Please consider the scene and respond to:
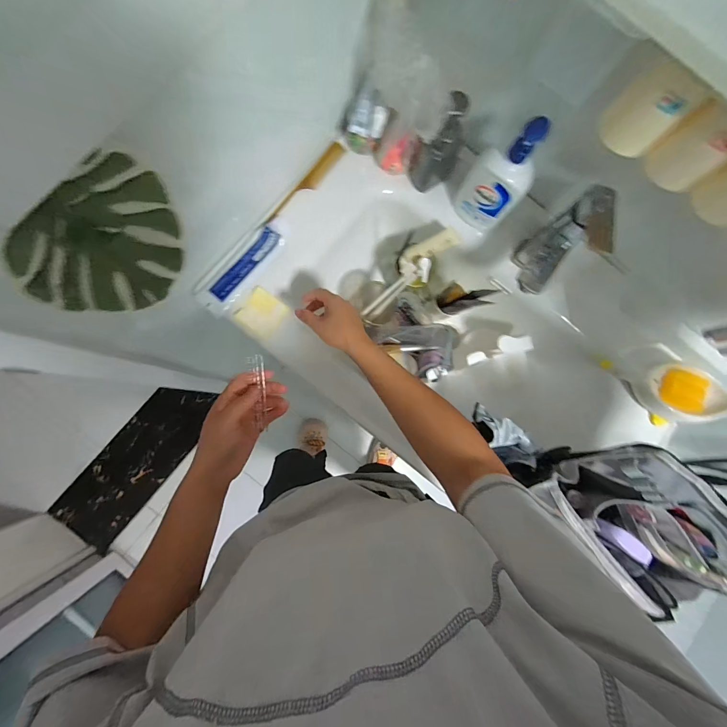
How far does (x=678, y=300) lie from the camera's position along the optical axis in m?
0.528

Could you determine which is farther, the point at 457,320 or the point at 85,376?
the point at 85,376

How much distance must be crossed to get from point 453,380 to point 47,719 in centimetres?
65.4

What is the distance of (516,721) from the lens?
0.150 metres

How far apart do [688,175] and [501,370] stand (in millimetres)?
365

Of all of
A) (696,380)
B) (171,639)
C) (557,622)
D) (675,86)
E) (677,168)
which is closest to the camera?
(557,622)

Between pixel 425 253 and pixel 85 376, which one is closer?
pixel 425 253

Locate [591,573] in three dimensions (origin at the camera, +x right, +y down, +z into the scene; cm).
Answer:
(16.3, 15.1, 23.6)

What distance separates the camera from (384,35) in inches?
17.30

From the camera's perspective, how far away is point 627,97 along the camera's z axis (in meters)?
0.348

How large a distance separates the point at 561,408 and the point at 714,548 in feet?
0.936

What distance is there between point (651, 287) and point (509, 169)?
0.980 feet

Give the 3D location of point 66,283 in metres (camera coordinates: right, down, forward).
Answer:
(-0.279, -0.075, 0.309)

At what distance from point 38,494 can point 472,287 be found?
5.364ft

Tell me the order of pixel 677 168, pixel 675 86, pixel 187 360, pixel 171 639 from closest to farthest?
pixel 171 639
pixel 675 86
pixel 677 168
pixel 187 360

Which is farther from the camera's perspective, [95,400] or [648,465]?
[95,400]

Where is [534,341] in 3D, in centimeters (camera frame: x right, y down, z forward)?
(33.8, -4.3, 65.0)

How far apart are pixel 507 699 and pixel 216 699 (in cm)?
15.0

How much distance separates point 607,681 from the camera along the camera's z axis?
0.154 metres

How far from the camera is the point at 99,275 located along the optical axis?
338 mm

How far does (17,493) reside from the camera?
1.168 metres

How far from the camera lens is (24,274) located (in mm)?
263

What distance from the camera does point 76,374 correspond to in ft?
4.045
